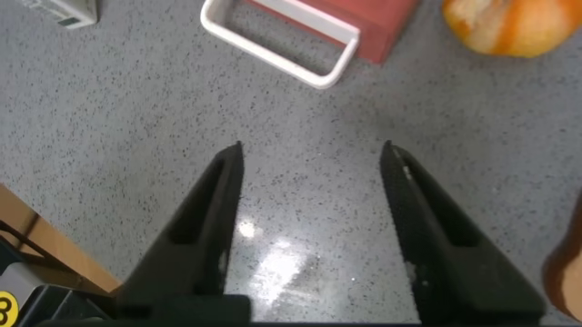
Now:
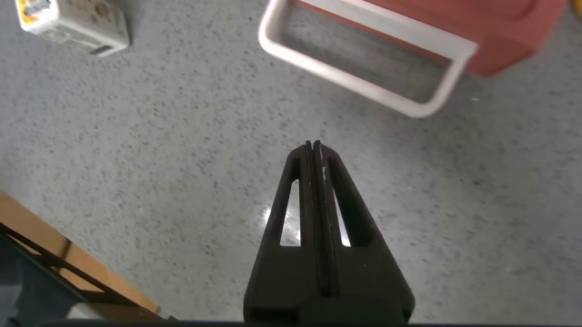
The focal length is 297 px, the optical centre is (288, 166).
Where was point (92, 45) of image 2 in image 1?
[61, 15]
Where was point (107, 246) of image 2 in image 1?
[52, 201]
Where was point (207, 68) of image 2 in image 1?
[162, 46]
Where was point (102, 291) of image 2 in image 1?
[41, 255]
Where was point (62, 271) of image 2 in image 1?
[5, 234]
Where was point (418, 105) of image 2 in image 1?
[319, 77]
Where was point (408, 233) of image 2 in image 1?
[317, 194]
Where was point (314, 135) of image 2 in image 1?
[245, 107]
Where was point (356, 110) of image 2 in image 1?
[281, 87]
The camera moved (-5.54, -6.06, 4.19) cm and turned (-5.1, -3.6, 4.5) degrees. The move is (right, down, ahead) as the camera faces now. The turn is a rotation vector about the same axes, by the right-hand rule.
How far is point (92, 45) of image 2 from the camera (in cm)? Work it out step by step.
Match in image 1: (61, 15)
Lens distortion: small
With the camera's turn undone = (61, 15) rotated by (5.1, 3.6, -4.5) degrees = (68, 6)
Shift in y = 6 - 45 = -39 px
Pixels from centre = 6 - 166 = -160 px
Depth = (focal length * move down - pixels from centre * move ahead) / shift = (297 * (-6.06) - (-160) * 4.19) / (-39) = (-1799.82 - (-670.4)) / (-39) = -1129.42 / (-39) = 29.0 cm
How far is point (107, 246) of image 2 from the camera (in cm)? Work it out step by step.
Match in image 1: (52, 201)
Lens distortion: small
With the camera's turn undone = (52, 201) rotated by (5.1, 3.6, -4.5) degrees = (85, 190)
Shift in y = 190 - 246 = -56 px
Pixels from centre = 190 - 166 = 24 px
Depth = (focal length * move down - pixels from centre * move ahead) / shift = (297 * (-6.06) - 24 * 4.19) / (-56) = (-1799.82 - 100.56) / (-56) = -1900.38 / (-56) = 33.9 cm
